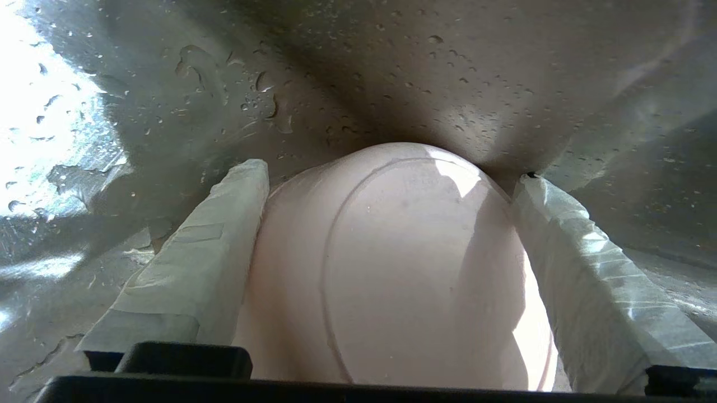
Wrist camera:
Query: Say the depth of the spot at (50, 204). Round it.
Result: Maybe 11 cm.
Query: Is the spot at (85, 49) farther from the camera than the spot at (136, 255), or is it the other way around?
Result: The spot at (136, 255), by depth.
Query: distance camera the spot at (159, 88)
Round it.
Result: About 13 cm.
Query: Calculate the distance from the spot at (136, 255) to the spot at (159, 88). Round it.
Result: Straight line: 6 cm.
